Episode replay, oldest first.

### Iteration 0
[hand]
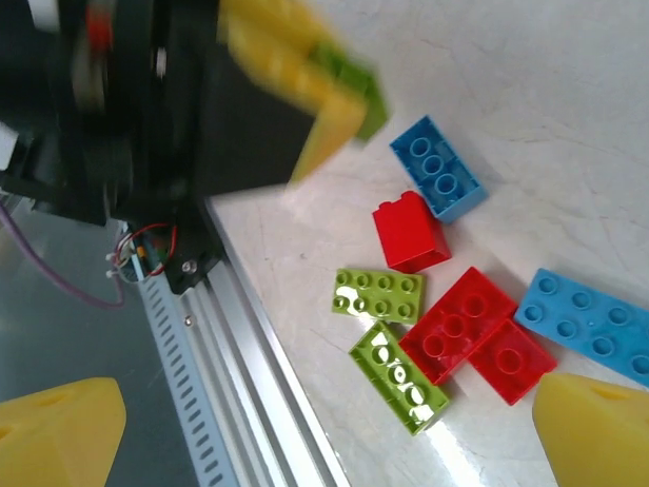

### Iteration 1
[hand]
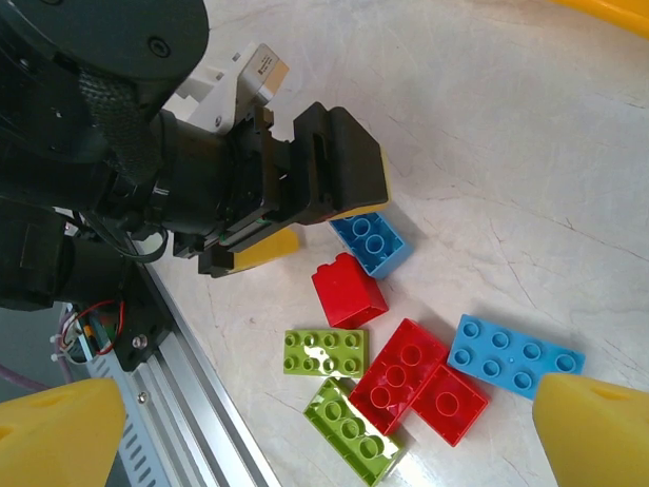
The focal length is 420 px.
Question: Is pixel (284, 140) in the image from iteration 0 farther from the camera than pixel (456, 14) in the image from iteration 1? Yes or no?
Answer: no

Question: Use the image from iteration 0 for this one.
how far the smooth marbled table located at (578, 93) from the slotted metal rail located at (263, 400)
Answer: roughly 29.7 cm


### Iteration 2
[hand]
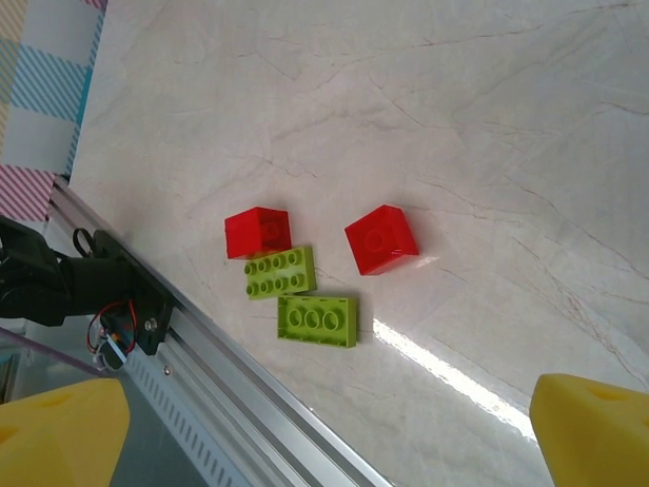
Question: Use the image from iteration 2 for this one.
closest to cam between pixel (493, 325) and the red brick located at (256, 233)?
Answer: pixel (493, 325)

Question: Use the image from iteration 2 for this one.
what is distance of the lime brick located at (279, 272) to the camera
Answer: roughly 30.8 cm

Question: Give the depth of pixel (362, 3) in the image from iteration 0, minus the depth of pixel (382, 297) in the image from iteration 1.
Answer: 6.5 cm

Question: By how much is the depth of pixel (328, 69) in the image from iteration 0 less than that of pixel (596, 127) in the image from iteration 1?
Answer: 8.5 cm

